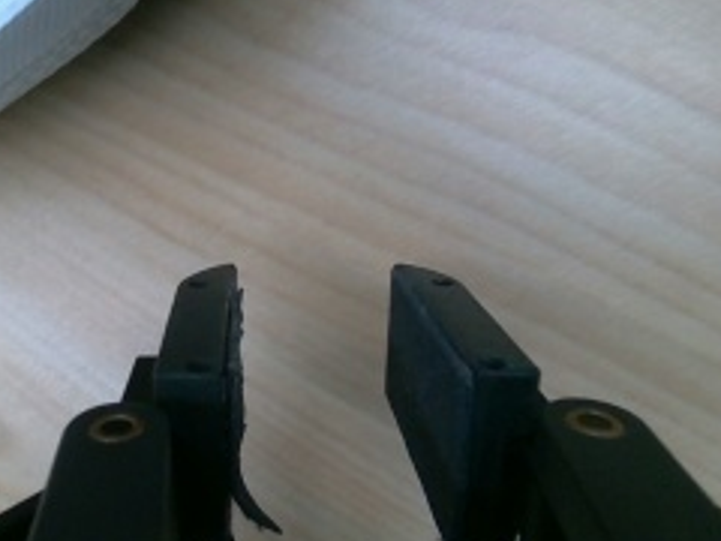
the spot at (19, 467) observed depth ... 13cm.
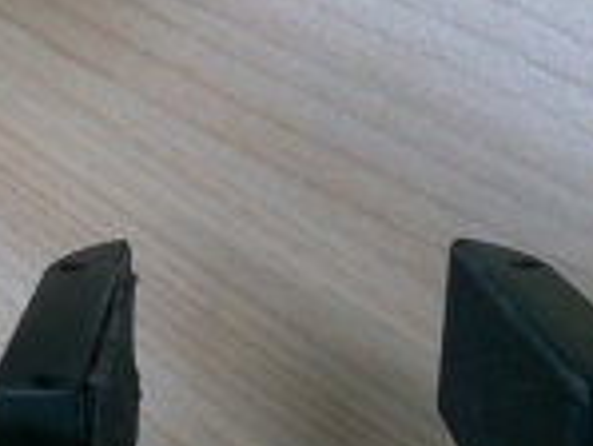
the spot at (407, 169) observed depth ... 14cm.
